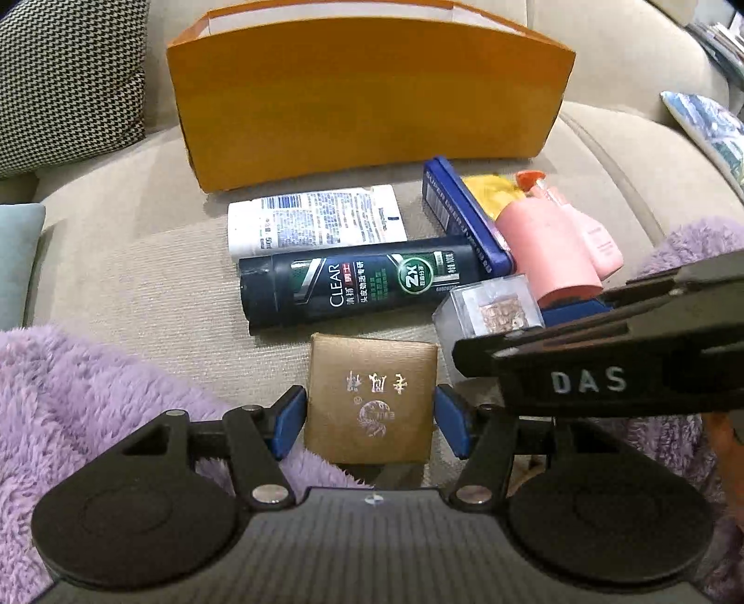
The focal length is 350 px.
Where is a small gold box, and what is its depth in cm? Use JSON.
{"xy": [372, 399], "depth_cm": 12.9}
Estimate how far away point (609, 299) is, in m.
0.132
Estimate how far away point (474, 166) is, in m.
0.269
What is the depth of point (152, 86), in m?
0.277
